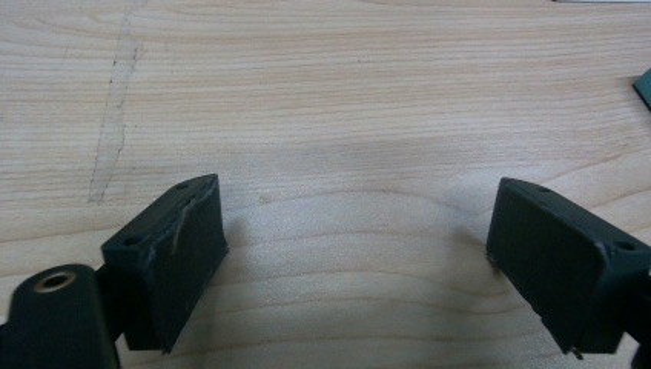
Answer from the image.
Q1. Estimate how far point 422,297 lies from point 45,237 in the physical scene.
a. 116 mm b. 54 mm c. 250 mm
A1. a. 116 mm

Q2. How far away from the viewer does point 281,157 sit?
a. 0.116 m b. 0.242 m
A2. a. 0.116 m

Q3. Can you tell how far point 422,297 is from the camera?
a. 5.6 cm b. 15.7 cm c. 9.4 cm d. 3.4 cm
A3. c. 9.4 cm

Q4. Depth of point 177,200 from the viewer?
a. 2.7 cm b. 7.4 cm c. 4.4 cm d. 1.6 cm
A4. b. 7.4 cm

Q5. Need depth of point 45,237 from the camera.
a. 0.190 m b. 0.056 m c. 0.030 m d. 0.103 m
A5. d. 0.103 m

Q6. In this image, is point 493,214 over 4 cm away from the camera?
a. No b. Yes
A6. b. Yes

